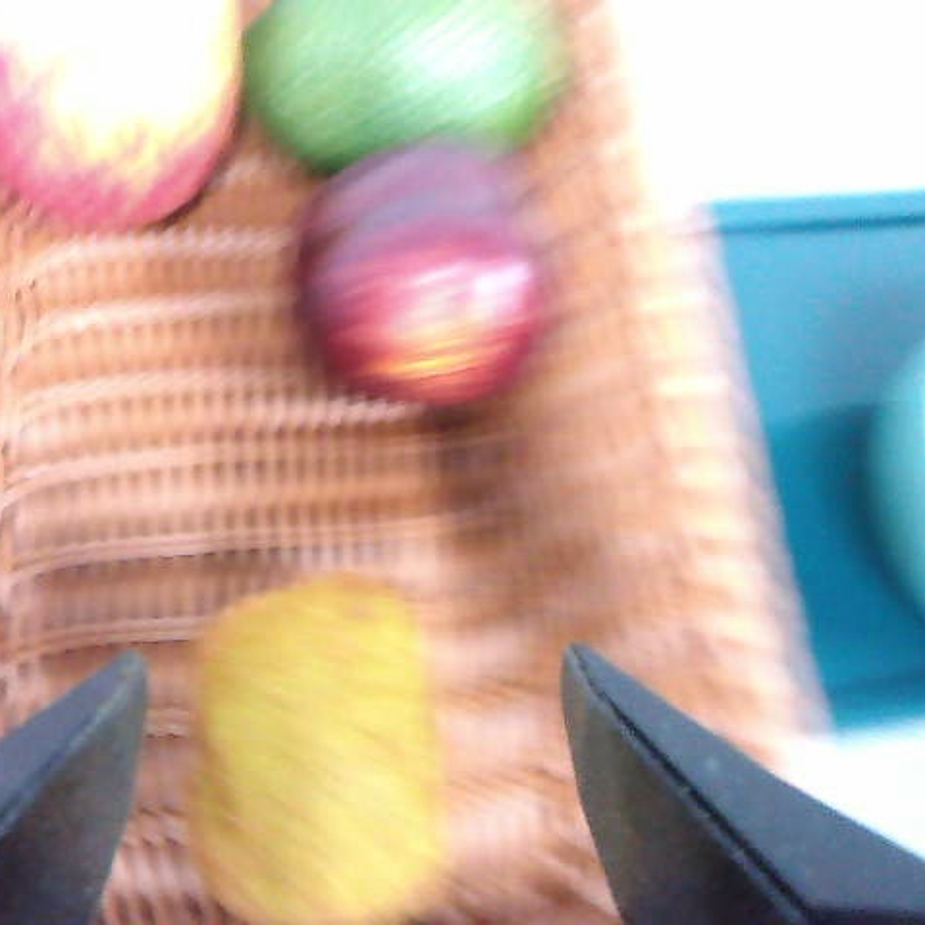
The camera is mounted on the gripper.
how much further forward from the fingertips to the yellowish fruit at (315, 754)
3.0 centimetres
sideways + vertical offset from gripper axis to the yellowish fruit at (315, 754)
0.9 centimetres to the left, then 3.8 centimetres down
